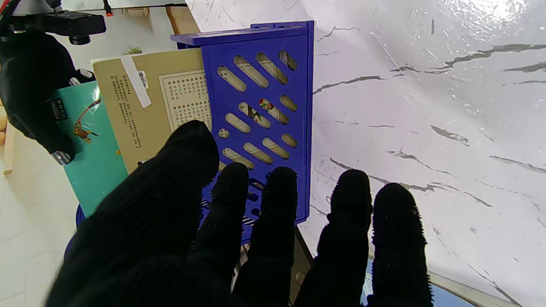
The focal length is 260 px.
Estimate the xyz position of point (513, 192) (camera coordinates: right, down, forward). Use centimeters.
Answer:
(13.8, 2.2, 15.3)

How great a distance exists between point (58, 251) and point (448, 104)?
0.655 meters

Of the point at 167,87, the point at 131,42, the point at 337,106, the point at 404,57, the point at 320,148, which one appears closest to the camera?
the point at 404,57

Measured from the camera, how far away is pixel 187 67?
0.247 meters

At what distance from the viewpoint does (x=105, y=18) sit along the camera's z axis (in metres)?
0.990

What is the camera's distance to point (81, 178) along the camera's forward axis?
0.941 ft

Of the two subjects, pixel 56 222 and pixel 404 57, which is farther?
pixel 56 222

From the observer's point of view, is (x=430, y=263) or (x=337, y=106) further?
(x=337, y=106)

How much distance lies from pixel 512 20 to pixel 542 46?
0.020 m

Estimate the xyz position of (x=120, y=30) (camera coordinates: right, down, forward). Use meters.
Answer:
(-0.574, -0.463, 0.971)

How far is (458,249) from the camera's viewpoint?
19.2cm

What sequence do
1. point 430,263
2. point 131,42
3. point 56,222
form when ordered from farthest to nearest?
point 131,42 → point 56,222 → point 430,263

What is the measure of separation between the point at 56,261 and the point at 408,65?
64.1cm

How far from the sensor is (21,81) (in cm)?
24.3

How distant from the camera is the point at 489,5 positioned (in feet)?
0.468

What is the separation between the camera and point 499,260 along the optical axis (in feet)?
0.551

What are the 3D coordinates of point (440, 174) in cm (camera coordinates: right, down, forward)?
(12.0, 1.5, 19.1)

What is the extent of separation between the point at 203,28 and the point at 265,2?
1.278 ft

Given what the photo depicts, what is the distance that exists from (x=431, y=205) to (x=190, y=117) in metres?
0.227

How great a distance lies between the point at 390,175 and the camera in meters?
0.233

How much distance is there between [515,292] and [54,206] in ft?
2.373

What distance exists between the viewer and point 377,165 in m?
0.245
